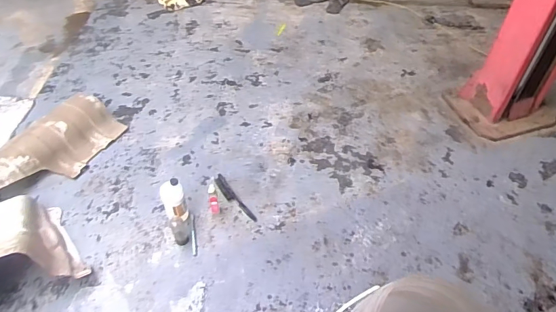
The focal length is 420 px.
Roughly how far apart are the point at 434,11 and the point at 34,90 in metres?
2.346

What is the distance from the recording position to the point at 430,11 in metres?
2.580

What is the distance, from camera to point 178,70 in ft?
7.402

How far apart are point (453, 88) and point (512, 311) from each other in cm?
112.6

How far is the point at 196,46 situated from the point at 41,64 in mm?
865

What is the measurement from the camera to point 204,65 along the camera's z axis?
2.298 meters

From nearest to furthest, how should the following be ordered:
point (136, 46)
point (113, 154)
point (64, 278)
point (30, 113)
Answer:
point (64, 278), point (113, 154), point (30, 113), point (136, 46)

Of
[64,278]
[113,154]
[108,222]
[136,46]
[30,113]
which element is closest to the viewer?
[64,278]

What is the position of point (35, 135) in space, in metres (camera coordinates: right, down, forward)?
(-1.059, -0.091, 1.826)

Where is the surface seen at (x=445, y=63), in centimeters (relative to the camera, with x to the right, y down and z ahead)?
(88.0, -48.5, 225.0)

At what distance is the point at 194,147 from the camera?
1.920 m

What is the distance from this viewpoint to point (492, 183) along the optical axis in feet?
5.763

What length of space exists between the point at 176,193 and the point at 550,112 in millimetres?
1766

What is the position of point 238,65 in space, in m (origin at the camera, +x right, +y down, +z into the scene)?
(-0.216, -0.492, 2.293)

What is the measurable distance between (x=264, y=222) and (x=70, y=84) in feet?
4.296

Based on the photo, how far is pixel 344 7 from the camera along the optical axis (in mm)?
2640

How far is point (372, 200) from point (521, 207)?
56.8 centimetres

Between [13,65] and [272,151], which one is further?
[13,65]

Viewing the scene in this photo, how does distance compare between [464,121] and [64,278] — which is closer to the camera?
[64,278]

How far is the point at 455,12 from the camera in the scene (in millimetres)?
2617

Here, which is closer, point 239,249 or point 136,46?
point 239,249

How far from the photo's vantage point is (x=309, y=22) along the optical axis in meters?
2.542

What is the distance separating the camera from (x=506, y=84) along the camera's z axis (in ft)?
5.994
